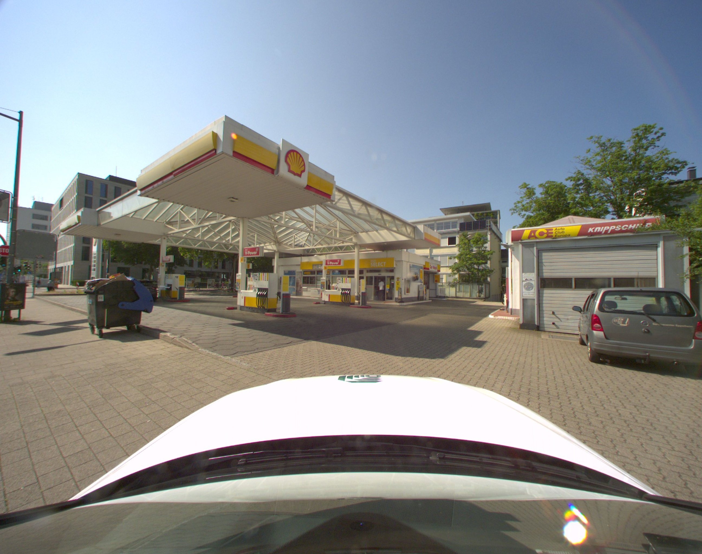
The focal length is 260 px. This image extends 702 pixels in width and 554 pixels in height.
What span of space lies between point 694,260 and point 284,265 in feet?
94.5

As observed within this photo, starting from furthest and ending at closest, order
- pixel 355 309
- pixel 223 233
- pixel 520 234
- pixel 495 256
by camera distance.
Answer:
pixel 495 256 → pixel 223 233 → pixel 355 309 → pixel 520 234

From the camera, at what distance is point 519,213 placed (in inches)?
1283

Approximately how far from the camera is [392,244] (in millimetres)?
22763

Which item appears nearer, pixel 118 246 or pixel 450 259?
pixel 450 259

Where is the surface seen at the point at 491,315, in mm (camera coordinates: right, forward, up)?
(6766, 13097, -1948)

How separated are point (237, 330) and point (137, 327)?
8.70 feet

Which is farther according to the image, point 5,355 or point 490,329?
point 490,329

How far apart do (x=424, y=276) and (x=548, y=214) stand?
48.8 feet

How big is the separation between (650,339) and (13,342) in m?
13.4

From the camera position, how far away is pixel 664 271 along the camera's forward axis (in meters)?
8.01

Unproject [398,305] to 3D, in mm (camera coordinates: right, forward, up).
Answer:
(3076, 18915, -2156)

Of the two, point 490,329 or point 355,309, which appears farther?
point 355,309

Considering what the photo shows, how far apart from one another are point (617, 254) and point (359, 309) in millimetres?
11620

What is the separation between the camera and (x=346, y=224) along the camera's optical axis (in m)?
22.0

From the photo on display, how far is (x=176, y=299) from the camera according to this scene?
18313 mm

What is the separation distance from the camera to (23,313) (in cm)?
1104

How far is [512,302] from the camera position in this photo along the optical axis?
13481 mm

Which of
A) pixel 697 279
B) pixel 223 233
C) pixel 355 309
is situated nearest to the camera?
pixel 697 279

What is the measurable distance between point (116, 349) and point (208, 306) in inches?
423

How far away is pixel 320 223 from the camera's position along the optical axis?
2246 cm

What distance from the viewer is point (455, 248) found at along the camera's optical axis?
36.9 m

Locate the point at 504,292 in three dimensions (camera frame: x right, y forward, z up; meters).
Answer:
(9.40, 16.64, -1.09)
